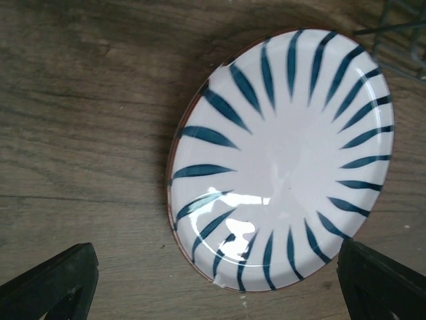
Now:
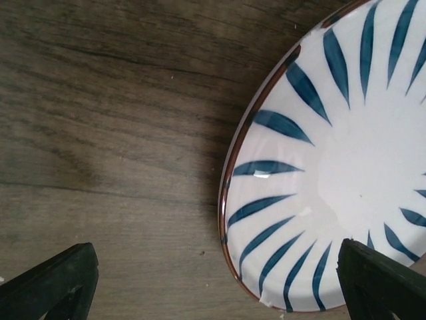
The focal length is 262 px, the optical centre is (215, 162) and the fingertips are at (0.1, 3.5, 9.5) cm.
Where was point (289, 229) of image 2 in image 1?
[232, 220]
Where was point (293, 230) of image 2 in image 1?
[237, 221]
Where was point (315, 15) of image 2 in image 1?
[225, 55]
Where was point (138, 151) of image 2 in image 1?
[100, 164]
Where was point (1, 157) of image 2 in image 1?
out of view
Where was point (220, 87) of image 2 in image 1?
[159, 111]
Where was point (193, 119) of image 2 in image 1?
[141, 137]
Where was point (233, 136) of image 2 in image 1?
[170, 148]
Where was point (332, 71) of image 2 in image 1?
[243, 92]
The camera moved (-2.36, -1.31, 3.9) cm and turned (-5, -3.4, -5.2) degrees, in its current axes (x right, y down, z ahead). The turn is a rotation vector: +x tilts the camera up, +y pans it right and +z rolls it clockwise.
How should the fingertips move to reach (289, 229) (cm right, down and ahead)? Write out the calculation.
In image 1: (232, 220)
Lens distortion: small
Without the rotation = (232, 220) rotated by (5, 3.4, 5.2) degrees = (243, 199)
Shift in x = 243 − 289 = -46 px
Pixels from centre = 243 − 215 = 28 px
Depth = (focal length × move right − pixels from centre × move ahead) ÷ shift = (262 × (-2.36) − 28 × 3.9) ÷ (-46) = (-618.32 − 109.2) ÷ (-46) = -727.52 ÷ (-46) = 15.8 cm
Right of the camera = (x − centre x) × depth ÷ focal length = (289 − 215) × 15.8 ÷ 262 = 4.5 cm
Down from the camera = (y − centre y) × depth ÷ focal length = (229 − 162) × 15.8 ÷ 262 = 4.0 cm
Offset = (right, down, depth) − fingertips = (4.5, 4.0, 15.8) − (0.1, 3.5, 9.5) = (4.4, 0.5, 6.3) cm
Between the fingers? no
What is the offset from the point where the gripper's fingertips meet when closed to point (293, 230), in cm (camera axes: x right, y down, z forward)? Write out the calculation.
In image 1: (237, 221)
Lens distortion: small
Without the rotation = (237, 221) rotated by (5, 3.4, 5.2) degrees = (248, 200)
Shift in x = 248 − 293 = -45 px
Pixels from centre = 248 − 215 = 33 px
Depth = (focal length × move right − pixels from centre × move ahead) ÷ shift = (262 × (-2.36) − 33 × 3.9) ÷ (-45) = (-618.32 − 128.7) ÷ (-45) = -747.02 ÷ (-45) = 16.6 cm
Right of the camera = (x − centre x) × depth ÷ focal length = (293 − 215) × 16.6 ÷ 262 = 4.9 cm
Down from the camera = (y − centre y) × depth ÷ focal length = (230 − 162) × 16.6 ÷ 262 = 4.3 cm
Offset = (right, down, depth) − fingertips = (4.9, 4.3, 16.6) − (0.1, 3.5, 9.5) = (4.8, 0.8, 7.1) cm
Between the fingers? no
